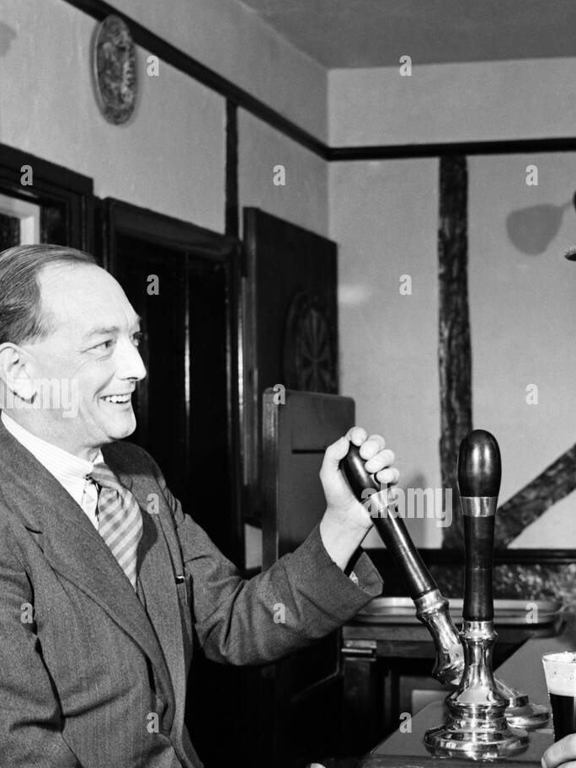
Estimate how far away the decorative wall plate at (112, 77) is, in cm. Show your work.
Endpoints: (110, 15), (119, 125)
Actual size ≈ 38.2 cm
Apparent size = √((119 - 110)² + (125 - 15)²) = 110 px
Focal length ≈ 1260 px
Depth = focal length · actual size / apparent size = 1260 · 38.2 / 110 = 437.6 cm
